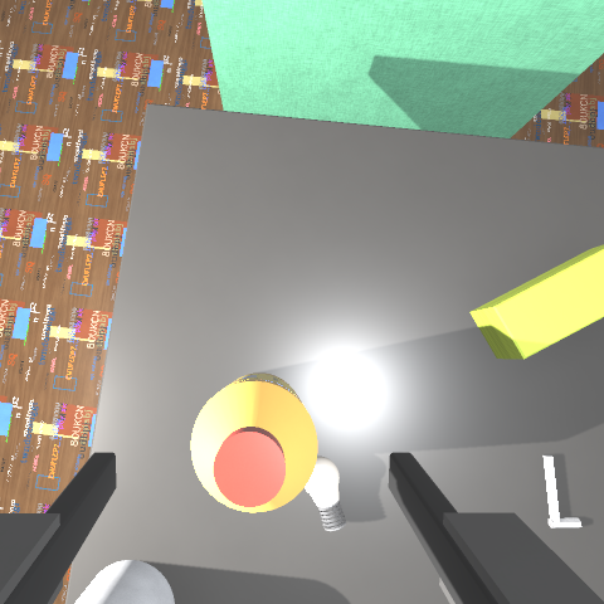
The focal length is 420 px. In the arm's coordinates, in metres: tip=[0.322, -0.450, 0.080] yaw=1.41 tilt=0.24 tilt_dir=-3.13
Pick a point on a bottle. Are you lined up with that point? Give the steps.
Bottle: pixel (253, 448)
Going straight down, the gripper lands at: (256, 450)
Offset right in the picture ≈ -0.001 m
Offset up in the picture ≈ 0.001 m
Picture right, in the arm's axes = (cos(yaw), sin(yaw)) = (cos(1.41), sin(1.41)) = (0.160, 0.987)
Picture up, in the arm's axes = (-sin(yaw), cos(yaw)) = (-0.987, 0.160)
Move = offset right × picture right + offset up × picture up = -0.001 × (0.160, 0.987) + 0.001 × (-0.987, 0.160) = (-0.001, -0.001) m
New position = tip + move = (0.322, -0.450) + (-0.001, -0.001) = (0.321, -0.451) m
Distance to move = √((-0.001)² + (-0.001)²) = 0.001 m
Lined up (within 0.02 m)? 0.001 < 0.02, so yes
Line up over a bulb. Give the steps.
Bulb: pixel (326, 493)
Going straight down, the gripper lands at: (256, 450)
Offset right in the picture ≈ 0.044 m
Offset up in the picture ≈ -0.056 m
Picture right, in the arm's axes = (cos(yaw), sin(yaw)) = (cos(1.41), sin(1.41)) = (0.160, 0.987)
Picture up, in the arm's axes = (-sin(yaw), cos(yaw)) = (-0.987, 0.160)
Move = offset right × picture right + offset up × picture up = 0.044 × (0.160, 0.987) + (-0.056) × (-0.987, 0.160) = (0.062, 0.034) m
New position = tip + move = (0.322, -0.450) + (0.062, 0.034) = (0.384, -0.416) m
Distance to move = √(0.062² + 0.034²) = 0.071 m
Lined up before moving (within 0.02 m)? 0.071 ≥ 0.02, so no
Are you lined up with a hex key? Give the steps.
Hex key: pixel (553, 498)
Going straight down, the gripper lands at: (256, 450)
Offset right in the picture ≈ 0.210 m
Offset up in the picture ≈ -0.063 m
Picture right, in the arm's axes = (cos(yaw), sin(yaw)) = (cos(1.41), sin(1.41)) = (0.160, 0.987)
Picture up, in the arm's axes = (-sin(yaw), cos(yaw)) = (-0.987, 0.160)
Move = offset right × picture right + offset up × picture up = 0.210 × (0.160, 0.987) + (-0.063) × (-0.987, 0.160) = (0.096, 0.197) m
New position = tip + move = (0.322, -0.450) + (0.096, 0.197) = (0.418, -0.253) m
Distance to move = √(0.096² + 0.197²) = 0.219 m
Lined up (within 0.02 m)? 0.219 ≥ 0.02, so no
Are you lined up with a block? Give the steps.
Block: pixel (564, 300)
Going straight down, the gripper lands at: (256, 450)
Offset right in the picture ≈ 0.209 m
Offset up in the picture ≈ 0.078 m
Picture right, in the arm's axes = (cos(yaw), sin(yaw)) = (cos(1.41), sin(1.41)) = (0.160, 0.987)
Picture up, in the arm's axes = (-sin(yaw), cos(yaw)) = (-0.987, 0.160)
Move = offset right × picture right + offset up × picture up = 0.209 × (0.160, 0.987) + 0.078 × (-0.987, 0.160) = (-0.044, 0.219) m
New position = tip + move = (0.322, -0.450) + (-0.044, 0.219) = (0.278, -0.231) m
Distance to move = √((-0.044)² + 0.219²) = 0.223 m
Lined up (within 0.02 m)? 0.223 ≥ 0.02, so no
